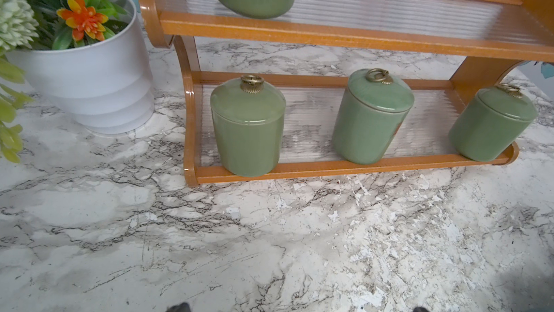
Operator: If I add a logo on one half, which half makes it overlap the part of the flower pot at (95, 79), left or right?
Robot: left
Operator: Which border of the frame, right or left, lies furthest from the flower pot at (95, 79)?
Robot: right
